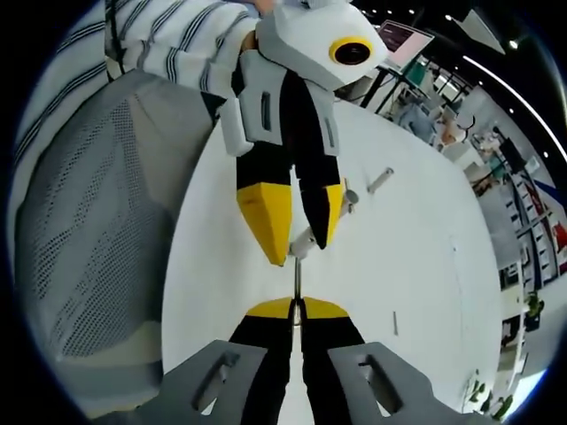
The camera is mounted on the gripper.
<question>The spot at pixel [347, 226] — depth in cm? Answer in JSON.</question>
<answer>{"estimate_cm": 27.0}</answer>
<question>Work out how far the spot at pixel [197, 220] is from the camera's viewpoint. Give it in cm. Answer in JSON.</question>
<answer>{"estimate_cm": 20.7}</answer>
<question>How far back from the lens is the spot at pixel [360, 265] in cm? Answer in JSON.</question>
<answer>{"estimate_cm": 24.5}</answer>
<question>Give the depth of the spot at pixel [204, 185] relative to the camera. Give it in cm. Answer in JSON.</question>
<answer>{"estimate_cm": 23.1}</answer>
<question>How far away does the spot at pixel [353, 150] sit from the point where this was shot in cm? Answer in JSON.</question>
<answer>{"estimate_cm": 37.0}</answer>
